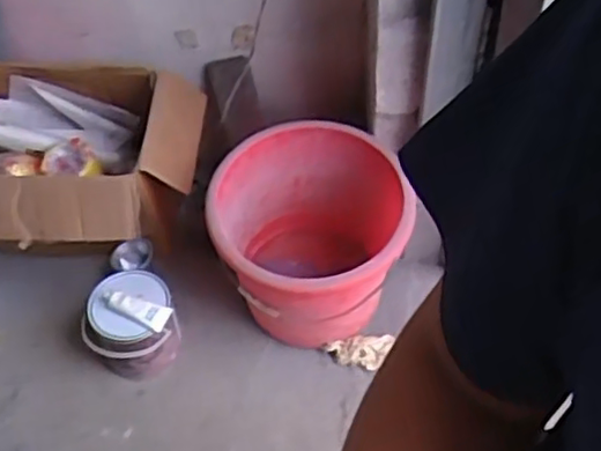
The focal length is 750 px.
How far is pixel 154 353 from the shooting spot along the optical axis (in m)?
1.504

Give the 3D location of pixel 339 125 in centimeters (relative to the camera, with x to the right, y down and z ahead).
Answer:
(7.9, -20.4, 152.6)

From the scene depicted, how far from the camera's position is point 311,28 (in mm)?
1593

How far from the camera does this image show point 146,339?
1431 mm

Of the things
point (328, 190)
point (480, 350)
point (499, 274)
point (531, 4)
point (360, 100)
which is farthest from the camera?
point (360, 100)

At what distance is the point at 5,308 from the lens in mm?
1770

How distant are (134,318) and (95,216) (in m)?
0.224

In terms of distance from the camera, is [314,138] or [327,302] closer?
[327,302]

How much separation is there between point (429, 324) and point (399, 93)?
97.5 centimetres

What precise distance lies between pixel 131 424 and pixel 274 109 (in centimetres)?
76.9

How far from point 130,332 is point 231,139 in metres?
0.521

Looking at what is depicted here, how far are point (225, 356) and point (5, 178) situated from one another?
55.5cm

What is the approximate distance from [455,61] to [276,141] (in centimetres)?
41.4

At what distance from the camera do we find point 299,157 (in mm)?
1553

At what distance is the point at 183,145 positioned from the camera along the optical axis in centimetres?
153.0

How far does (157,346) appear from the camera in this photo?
1.443 meters

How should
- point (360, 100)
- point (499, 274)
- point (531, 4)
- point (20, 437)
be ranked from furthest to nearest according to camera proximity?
point (360, 100) > point (20, 437) > point (531, 4) > point (499, 274)

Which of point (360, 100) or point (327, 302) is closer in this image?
point (327, 302)

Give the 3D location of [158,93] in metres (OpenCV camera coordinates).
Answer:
(-0.294, -0.275, 1.557)

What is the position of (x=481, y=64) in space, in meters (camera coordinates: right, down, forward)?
(0.308, -0.275, 1.270)

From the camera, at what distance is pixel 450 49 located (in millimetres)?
1231

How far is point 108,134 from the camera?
1.752 meters

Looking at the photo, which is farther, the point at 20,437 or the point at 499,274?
the point at 20,437
